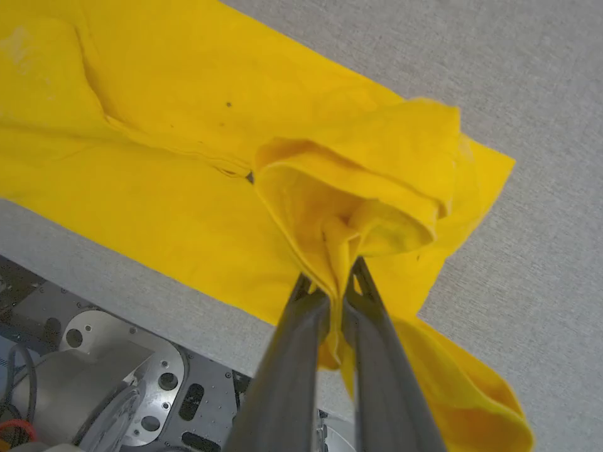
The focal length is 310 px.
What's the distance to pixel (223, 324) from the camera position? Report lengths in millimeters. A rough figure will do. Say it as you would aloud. two hundred six millimetres
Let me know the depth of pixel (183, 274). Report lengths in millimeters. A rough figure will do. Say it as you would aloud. two hundred millimetres
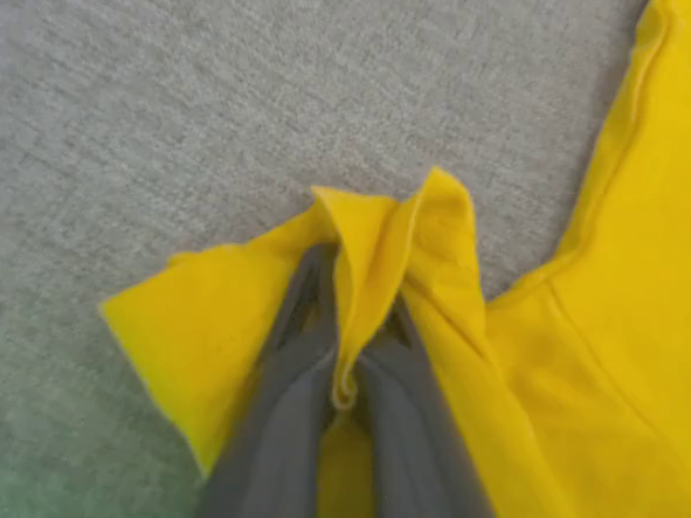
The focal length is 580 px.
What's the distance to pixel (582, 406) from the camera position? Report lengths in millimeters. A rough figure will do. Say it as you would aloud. one hundred four millimetres
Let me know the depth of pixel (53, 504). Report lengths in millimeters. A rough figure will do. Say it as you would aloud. seventy-seven millimetres
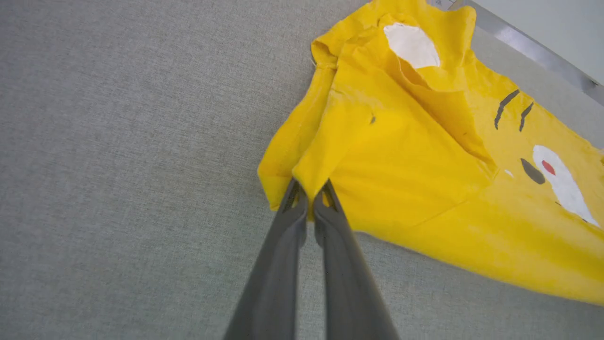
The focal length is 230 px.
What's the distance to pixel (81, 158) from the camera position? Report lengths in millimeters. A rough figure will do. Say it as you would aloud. one hundred forty-six millimetres
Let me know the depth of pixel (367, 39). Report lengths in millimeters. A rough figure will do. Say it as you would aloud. two hundred fifteen millimetres
